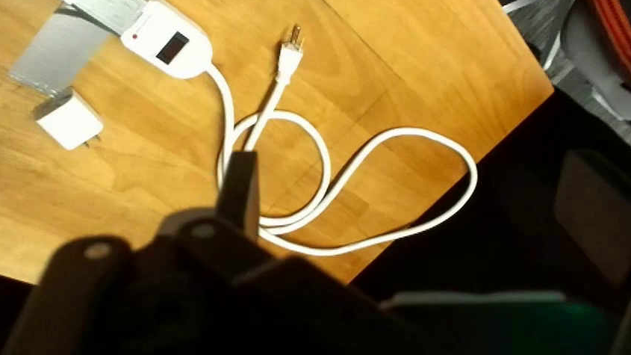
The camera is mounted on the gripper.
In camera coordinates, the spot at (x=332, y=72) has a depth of 620 mm.
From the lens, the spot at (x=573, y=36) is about 1128 mm away.
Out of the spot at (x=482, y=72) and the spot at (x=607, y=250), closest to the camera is the spot at (x=607, y=250).
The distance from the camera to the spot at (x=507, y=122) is 778 mm.
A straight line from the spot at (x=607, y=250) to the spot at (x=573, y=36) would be 1140 mm long.
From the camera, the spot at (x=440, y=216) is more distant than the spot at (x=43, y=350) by 743 mm.
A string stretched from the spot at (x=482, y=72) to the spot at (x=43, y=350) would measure 692 mm.
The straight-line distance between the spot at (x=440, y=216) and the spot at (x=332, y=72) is 319 mm.
